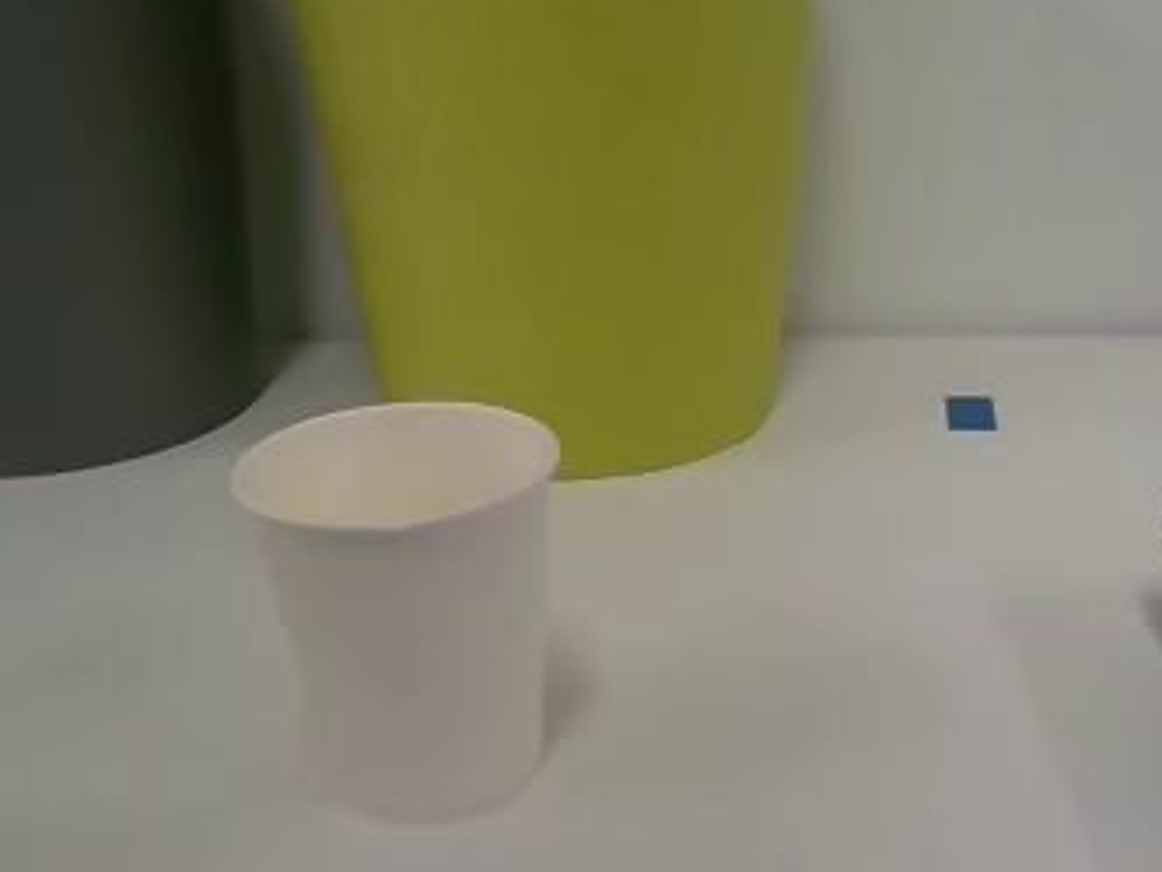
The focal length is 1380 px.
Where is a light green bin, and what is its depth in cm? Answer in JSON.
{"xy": [551, 85], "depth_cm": 43.0}
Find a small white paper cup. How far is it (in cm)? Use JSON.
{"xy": [404, 600], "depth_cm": 28.6}
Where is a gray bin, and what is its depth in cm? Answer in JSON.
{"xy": [26, 120], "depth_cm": 46.1}
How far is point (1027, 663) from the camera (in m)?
0.379
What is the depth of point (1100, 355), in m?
0.605
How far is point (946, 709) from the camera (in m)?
0.360
